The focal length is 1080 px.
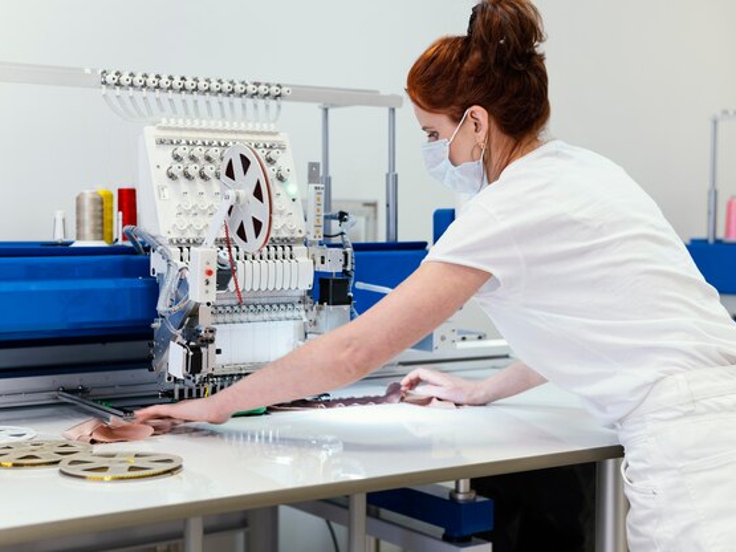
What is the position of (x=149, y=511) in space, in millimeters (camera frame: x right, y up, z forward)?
(-287, -308, 1415)

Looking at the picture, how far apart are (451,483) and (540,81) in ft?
2.48

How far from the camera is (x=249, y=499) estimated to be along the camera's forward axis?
1504 millimetres

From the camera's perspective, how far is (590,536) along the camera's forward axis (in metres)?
2.38

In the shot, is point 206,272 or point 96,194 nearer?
point 206,272

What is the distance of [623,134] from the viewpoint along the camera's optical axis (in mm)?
4562

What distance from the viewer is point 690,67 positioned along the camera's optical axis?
16.0 feet

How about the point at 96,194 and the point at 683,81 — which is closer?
the point at 96,194

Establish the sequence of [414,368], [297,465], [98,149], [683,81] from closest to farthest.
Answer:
[297,465] → [414,368] → [98,149] → [683,81]

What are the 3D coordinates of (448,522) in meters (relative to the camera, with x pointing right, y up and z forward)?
(0.15, -0.45, 1.99)

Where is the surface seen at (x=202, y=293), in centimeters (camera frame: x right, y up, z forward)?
(-29, -3, 188)

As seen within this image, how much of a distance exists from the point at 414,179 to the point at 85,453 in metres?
2.30

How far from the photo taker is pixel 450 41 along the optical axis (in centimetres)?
183

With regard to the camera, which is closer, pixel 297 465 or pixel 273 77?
pixel 297 465

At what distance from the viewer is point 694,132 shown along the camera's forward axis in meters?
4.91

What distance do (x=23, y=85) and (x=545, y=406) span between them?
1.71 m

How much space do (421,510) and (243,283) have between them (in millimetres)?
550

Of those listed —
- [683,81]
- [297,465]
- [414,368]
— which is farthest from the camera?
[683,81]

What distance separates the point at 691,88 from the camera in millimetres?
4894

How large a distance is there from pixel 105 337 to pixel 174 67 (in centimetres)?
130

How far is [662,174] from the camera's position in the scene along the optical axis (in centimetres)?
478

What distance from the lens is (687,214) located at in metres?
4.94

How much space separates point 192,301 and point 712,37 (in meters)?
3.79
